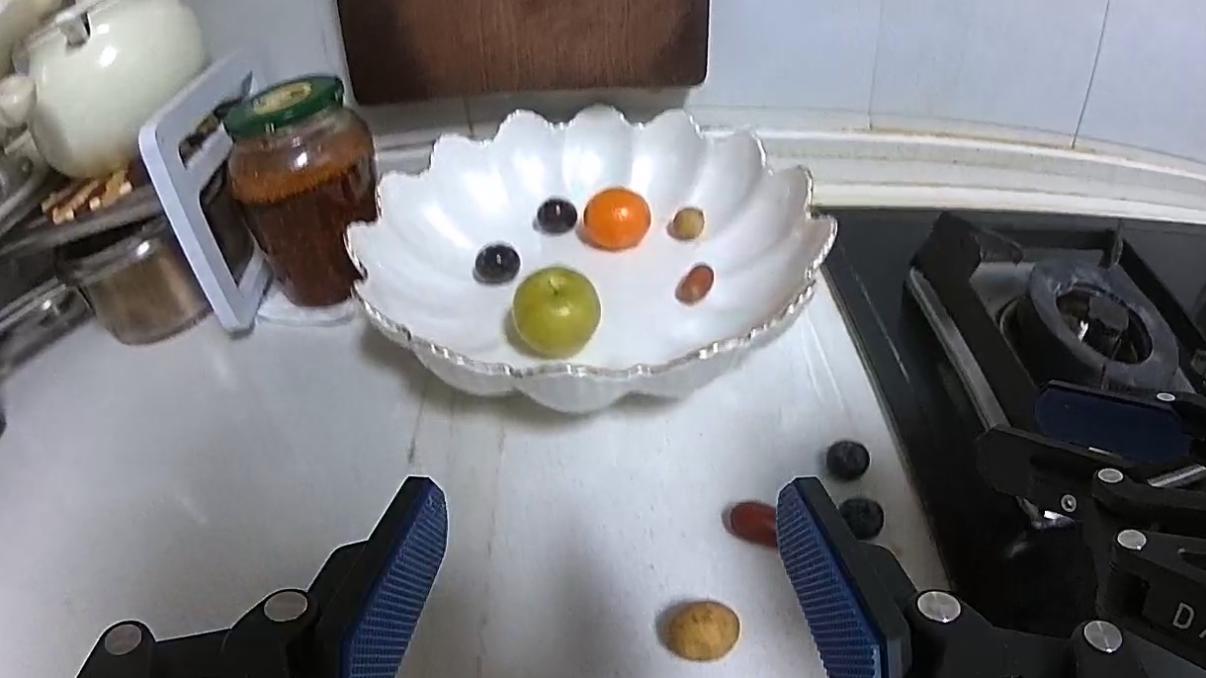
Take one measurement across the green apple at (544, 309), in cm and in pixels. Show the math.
True size ≈ 4.7 cm
Opposite edges: (513, 299), (597, 327)
Size in the image = sqrt((597 - 513)^2 + (327 - 299)^2) = 89 px
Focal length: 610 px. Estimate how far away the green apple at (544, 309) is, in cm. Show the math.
Depth = focal length * true size / size in the image = 610 * 4.7 / 89 = 32.2 cm
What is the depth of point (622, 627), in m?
0.231
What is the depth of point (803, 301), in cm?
27.5
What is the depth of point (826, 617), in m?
0.084
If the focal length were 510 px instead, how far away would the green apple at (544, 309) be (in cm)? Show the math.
Depth = focal length * true size / size in the image = 510 * 4.7 / 89 = 26.9 cm
